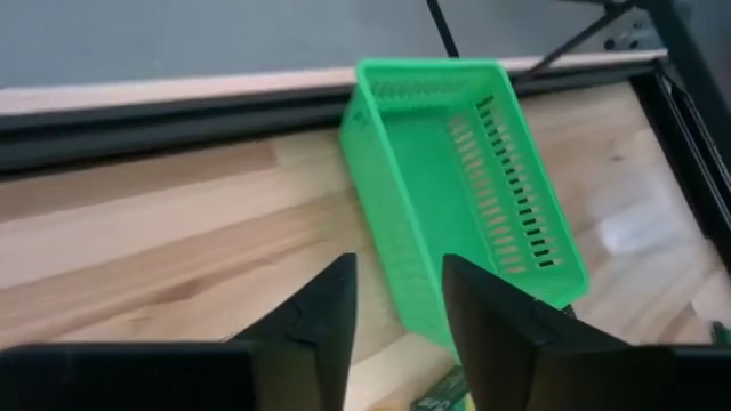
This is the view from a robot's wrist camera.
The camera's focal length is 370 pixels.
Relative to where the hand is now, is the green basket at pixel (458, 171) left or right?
right

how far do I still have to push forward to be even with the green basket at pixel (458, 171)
16.4 cm

